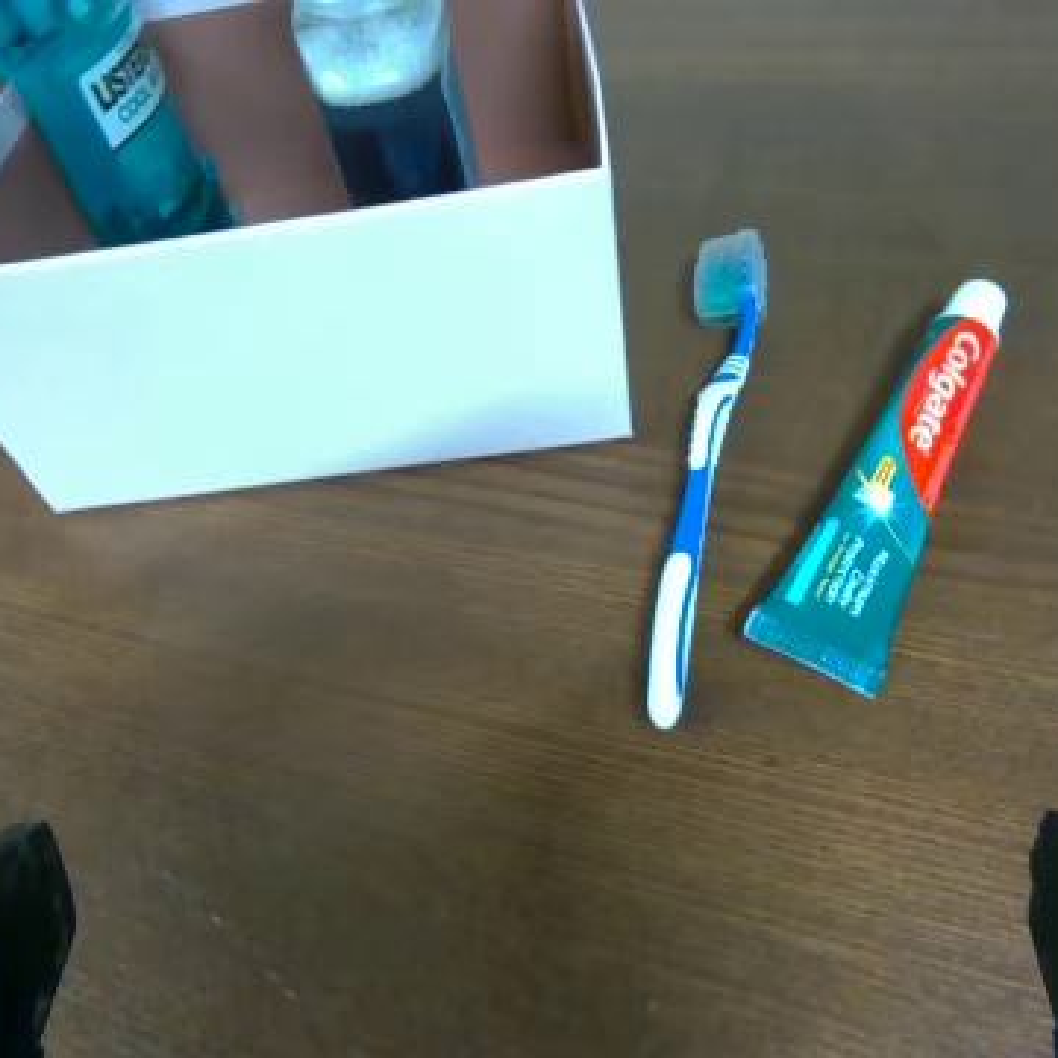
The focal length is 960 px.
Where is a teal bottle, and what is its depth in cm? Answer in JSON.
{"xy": [69, 48], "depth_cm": 29.3}
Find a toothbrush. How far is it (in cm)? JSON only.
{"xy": [733, 265], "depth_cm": 32.6}
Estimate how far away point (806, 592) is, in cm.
23.9
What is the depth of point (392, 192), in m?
0.291
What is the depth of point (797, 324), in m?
0.323
